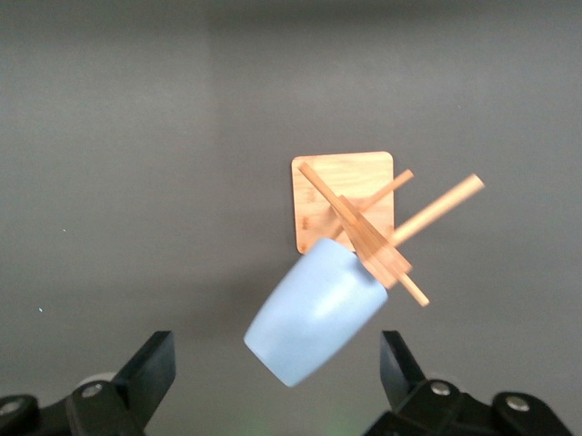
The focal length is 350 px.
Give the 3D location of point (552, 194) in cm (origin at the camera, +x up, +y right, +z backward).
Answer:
(4.1, 42.8, -57.7)

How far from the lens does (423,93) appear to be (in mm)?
553

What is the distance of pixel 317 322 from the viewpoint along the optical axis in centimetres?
26.0

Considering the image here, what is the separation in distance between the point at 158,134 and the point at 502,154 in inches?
22.06

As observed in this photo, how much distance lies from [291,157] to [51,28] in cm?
42.6

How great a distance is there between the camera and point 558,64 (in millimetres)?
542

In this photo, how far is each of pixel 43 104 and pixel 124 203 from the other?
0.660 feet

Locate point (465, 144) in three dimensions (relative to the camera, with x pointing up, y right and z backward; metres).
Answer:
(0.121, 0.277, -0.566)

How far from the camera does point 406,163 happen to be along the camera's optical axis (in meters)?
0.573

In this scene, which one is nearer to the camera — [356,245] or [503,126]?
[356,245]

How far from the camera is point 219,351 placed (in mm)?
634

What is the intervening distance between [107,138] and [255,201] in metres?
0.262

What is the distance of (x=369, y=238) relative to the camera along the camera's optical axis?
10.86 inches

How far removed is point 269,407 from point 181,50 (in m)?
0.638

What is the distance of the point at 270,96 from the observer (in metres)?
0.558

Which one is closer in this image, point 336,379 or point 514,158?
point 514,158

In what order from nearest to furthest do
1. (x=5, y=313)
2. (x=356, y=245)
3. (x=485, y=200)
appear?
(x=356, y=245), (x=485, y=200), (x=5, y=313)

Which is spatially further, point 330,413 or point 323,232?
point 330,413

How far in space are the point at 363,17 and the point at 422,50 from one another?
105 millimetres

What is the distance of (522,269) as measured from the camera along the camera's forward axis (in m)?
0.599

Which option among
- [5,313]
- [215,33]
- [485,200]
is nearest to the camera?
[215,33]

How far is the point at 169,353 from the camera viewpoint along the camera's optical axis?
0.147 m

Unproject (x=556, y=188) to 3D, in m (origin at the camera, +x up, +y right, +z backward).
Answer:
(0.051, 0.433, -0.575)
